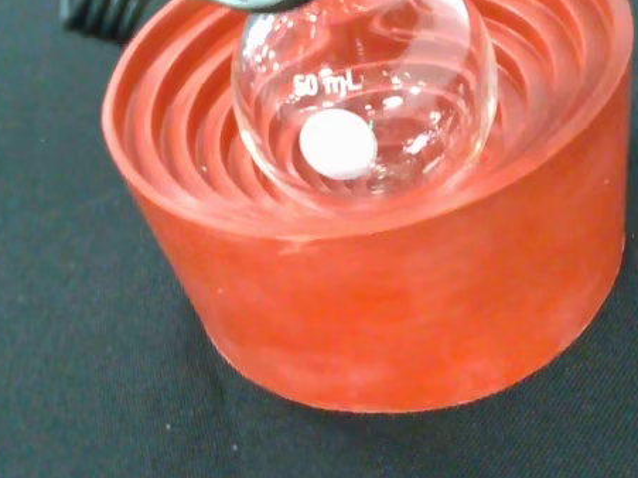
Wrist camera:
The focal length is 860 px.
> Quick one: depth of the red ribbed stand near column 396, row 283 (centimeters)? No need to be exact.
13
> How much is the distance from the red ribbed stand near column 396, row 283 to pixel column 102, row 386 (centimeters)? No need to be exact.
8
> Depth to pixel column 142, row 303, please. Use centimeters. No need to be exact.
19
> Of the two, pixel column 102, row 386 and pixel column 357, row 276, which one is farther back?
pixel column 102, row 386
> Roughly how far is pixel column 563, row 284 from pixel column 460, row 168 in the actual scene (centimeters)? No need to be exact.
3
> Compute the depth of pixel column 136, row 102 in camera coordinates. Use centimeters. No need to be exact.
17
